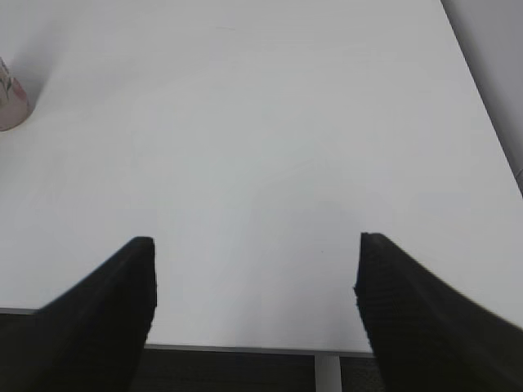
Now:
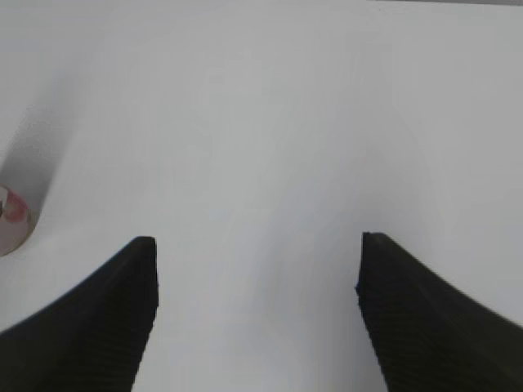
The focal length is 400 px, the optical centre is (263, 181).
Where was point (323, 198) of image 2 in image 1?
[263, 85]
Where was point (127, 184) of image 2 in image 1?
[110, 80]
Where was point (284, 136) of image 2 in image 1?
[233, 51]
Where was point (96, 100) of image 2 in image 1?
[84, 31]
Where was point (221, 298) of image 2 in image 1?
[187, 142]
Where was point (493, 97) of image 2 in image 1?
[381, 28]
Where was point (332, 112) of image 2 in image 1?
[268, 37]
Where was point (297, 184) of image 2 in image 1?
[244, 77]
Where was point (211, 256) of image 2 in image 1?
[178, 119]
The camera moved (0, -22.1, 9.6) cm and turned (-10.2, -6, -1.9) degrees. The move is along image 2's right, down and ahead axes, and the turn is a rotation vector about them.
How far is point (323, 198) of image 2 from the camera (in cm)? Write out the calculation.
Match in image 1: (263, 85)
Lens distortion: small
With the camera's turn undone = (263, 85) rotated by (10.2, 6, 1.9) degrees = (311, 5)
Shift in y = 5 - 198 = -193 px
Pixels from centre = 5 - 181 = -176 px
Depth = (focal length × move down - pixels from centre × move ahead) / shift = (400 × (-22.1) - (-176) × 9.6) / (-193) = (-8840 - (-1689.6)) / (-193) = -7150.4 / (-193) = 37.0 cm
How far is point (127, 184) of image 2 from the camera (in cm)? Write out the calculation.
Match in image 1: (110, 80)
Lens distortion: small
With the camera's turn undone = (110, 80) rotated by (10.2, 6, 1.9) degrees = (153, 0)
Shift in y = 0 - 184 = -184 px
Pixels from centre = 0 - 181 = -181 px
Depth = (focal length × move down - pixels from centre × move ahead) / shift = (400 × (-22.1) - (-181) × 9.6) / (-184) = (-8840 - (-1737.6)) / (-184) = -7102.4 / (-184) = 38.6 cm
